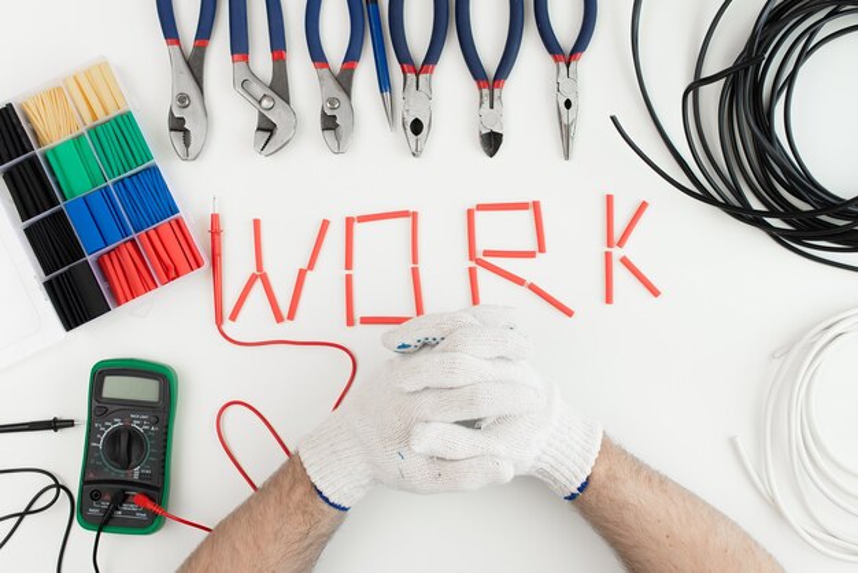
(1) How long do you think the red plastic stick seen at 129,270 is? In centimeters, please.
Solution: 4.2
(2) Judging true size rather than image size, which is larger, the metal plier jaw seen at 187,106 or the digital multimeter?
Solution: digital multimeter
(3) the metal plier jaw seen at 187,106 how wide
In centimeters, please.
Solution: 2.7
